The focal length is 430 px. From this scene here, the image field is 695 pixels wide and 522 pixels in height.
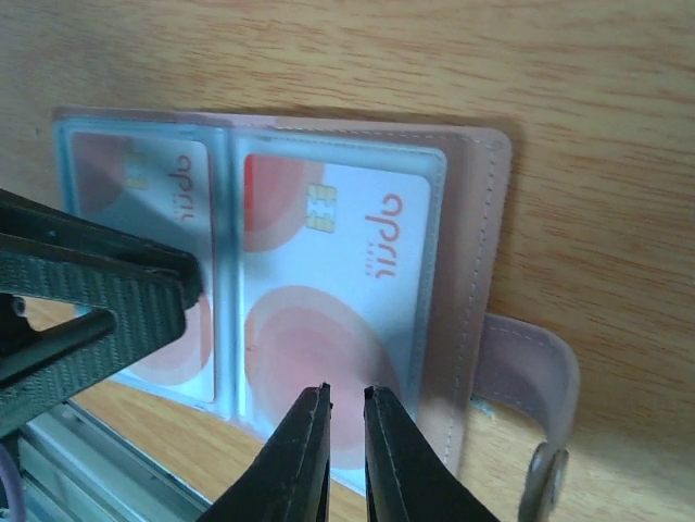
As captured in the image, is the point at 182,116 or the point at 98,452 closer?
the point at 182,116

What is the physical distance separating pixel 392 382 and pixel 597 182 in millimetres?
65

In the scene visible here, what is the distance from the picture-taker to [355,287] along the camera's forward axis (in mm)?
106

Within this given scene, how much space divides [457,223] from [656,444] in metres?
0.06

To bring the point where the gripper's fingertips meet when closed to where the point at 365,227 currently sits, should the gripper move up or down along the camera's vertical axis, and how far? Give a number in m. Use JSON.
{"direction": "up", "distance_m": 0.041}

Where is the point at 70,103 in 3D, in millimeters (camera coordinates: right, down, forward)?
(-102, -57, 156)

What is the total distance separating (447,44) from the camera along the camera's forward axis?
9.1 cm

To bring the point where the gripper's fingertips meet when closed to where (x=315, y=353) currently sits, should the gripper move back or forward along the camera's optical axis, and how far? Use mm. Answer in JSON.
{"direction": "forward", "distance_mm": 21}

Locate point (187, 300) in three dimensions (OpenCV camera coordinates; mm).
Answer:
(-48, 13, 130)

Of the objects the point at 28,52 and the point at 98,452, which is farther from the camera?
the point at 98,452

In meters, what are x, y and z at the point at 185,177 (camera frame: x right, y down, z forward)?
(-0.046, -0.023, 0.123)

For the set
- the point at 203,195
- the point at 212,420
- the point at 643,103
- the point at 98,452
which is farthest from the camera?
the point at 98,452

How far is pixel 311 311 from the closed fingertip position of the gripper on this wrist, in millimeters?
29

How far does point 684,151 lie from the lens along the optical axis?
76 millimetres

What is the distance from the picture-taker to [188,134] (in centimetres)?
12.1

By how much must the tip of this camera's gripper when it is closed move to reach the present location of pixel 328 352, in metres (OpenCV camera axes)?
(-0.005, -0.008, 0.019)

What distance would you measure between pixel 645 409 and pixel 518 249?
0.139 feet

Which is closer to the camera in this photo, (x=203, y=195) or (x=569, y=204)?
(x=569, y=204)

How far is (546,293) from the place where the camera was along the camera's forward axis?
0.09 meters

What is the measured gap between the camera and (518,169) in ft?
0.29

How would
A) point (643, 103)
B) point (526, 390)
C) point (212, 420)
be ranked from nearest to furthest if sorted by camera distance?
point (643, 103)
point (526, 390)
point (212, 420)

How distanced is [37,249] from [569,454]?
0.13 m

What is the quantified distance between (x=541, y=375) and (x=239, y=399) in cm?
9.0

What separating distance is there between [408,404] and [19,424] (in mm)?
90

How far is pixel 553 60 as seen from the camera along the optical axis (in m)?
0.08

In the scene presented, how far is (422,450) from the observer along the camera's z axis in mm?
65

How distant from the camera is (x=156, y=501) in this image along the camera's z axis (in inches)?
8.05
